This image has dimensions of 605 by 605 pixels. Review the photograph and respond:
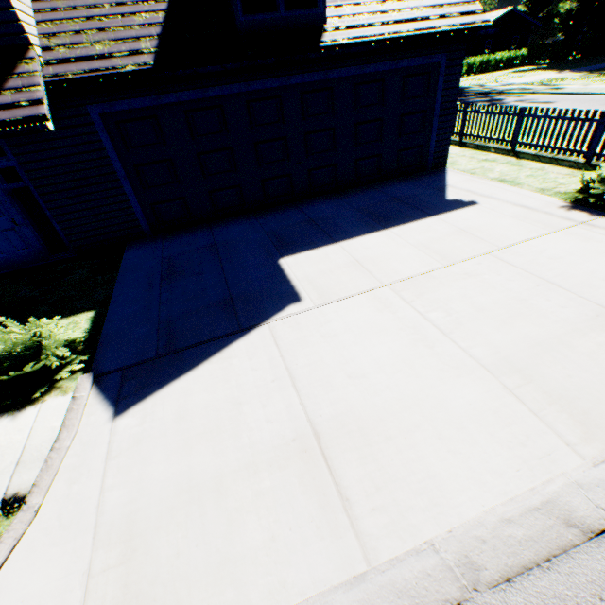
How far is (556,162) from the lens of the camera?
9.20 m

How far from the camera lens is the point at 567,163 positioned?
9023 mm

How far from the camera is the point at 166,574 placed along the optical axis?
94.4 inches

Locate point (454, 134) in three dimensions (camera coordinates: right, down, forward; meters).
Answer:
(6.47, -7.15, 12.89)

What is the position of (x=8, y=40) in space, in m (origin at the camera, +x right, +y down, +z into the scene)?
(-5.34, -4.78, 5.51)

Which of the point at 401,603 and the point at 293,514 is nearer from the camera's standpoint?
the point at 401,603

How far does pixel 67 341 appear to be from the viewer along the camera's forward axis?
4.56 m

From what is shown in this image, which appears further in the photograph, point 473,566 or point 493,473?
point 493,473

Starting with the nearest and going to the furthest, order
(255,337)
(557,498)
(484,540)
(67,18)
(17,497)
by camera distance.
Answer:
(484,540) < (557,498) < (17,497) < (255,337) < (67,18)

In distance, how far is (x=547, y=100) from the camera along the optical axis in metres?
18.1

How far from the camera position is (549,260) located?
5.16 m

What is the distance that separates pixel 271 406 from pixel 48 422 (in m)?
2.70

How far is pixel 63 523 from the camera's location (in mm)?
2764

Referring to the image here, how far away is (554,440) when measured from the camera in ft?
9.32

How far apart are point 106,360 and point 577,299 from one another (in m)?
6.87

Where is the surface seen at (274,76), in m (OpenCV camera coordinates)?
(-0.66, -5.35, 7.15)

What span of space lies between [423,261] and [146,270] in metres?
5.78

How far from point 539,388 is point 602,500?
107cm

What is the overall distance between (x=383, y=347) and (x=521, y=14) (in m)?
64.7

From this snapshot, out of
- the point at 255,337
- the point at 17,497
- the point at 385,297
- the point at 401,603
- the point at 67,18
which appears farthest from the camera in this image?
the point at 67,18

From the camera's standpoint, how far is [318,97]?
7.75 meters

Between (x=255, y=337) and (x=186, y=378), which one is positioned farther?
(x=255, y=337)

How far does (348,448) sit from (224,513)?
4.14 ft
